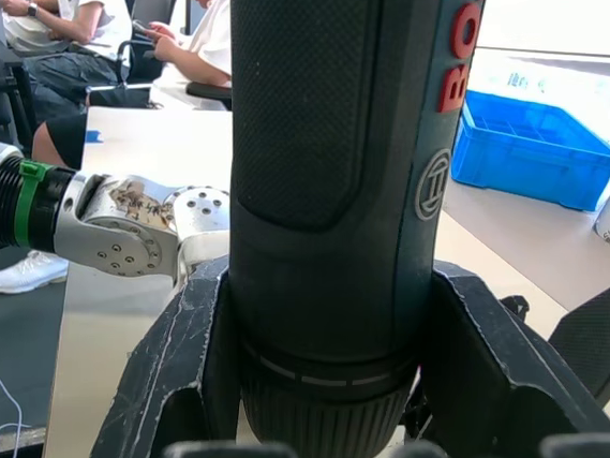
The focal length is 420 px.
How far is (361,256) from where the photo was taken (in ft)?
0.208

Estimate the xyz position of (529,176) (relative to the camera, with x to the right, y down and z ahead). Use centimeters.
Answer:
(30.4, -7.1, 57.6)

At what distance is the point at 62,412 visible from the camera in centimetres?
22.8

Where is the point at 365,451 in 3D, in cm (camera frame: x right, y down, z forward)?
(1.1, 4.2, 8.1)

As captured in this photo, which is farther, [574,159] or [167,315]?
[574,159]

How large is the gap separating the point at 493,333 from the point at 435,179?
0.024 metres

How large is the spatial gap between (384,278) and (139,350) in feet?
0.127

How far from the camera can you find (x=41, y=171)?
252mm

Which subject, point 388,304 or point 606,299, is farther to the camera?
point 606,299

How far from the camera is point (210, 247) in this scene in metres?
0.210

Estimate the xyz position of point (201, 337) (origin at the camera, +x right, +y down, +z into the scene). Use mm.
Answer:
(-16, 16, 63)

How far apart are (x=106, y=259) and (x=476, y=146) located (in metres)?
0.488

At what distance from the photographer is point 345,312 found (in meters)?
0.068

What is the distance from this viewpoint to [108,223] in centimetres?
25.4

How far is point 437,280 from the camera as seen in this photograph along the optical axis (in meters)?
0.077

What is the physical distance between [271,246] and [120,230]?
0.718 ft

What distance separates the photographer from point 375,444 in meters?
0.082

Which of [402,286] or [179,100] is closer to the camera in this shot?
[402,286]

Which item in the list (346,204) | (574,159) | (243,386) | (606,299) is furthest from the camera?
(574,159)

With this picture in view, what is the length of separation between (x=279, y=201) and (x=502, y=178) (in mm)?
593

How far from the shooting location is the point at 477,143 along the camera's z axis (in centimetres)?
56.8

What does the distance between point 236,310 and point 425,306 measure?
3.3cm

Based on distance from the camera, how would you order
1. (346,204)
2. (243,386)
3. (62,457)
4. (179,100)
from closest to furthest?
(346,204) < (243,386) < (62,457) < (179,100)
